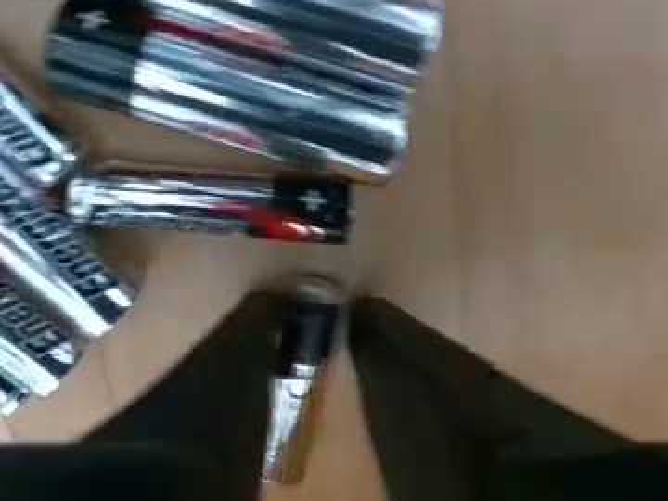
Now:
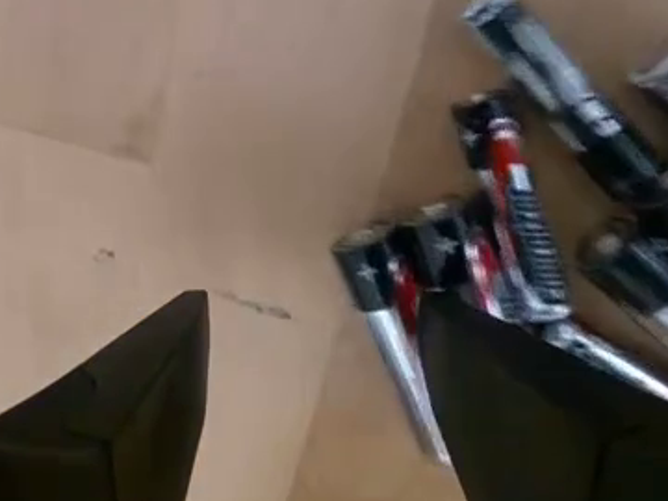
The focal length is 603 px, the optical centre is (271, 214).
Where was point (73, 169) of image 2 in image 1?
out of view
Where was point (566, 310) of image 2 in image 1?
[64, 162]
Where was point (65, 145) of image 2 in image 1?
out of view
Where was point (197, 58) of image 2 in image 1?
out of view
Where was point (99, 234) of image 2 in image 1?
out of view
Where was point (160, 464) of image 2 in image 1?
on the gripper
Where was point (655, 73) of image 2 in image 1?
out of view
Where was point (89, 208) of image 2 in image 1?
out of view
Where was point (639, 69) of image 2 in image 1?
out of view
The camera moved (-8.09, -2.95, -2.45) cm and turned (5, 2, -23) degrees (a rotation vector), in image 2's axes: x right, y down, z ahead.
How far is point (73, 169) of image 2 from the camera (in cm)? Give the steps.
Same point in image 1: out of view, so can't triangulate
Depth ≈ 12.7 cm
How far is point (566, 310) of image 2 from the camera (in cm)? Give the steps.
Same point in image 1: (64, 162)
Lens distortion: small
Corrected for the turn = (64, 162) rotated by (-5, -2, 23) degrees = (69, 132)
Disparity in x = 69 - 566 = -497 px
Pixels from centre = 69 - 271 = -202 px
Depth = (focal length * move right - pixels from centre * move ahead) / disparity = (603 * (-8.09) - (-202) * (-2.45)) / (-497) = (-4878.27 - 494.9) / (-497) = -5373.17 / (-497) = 10.8 cm
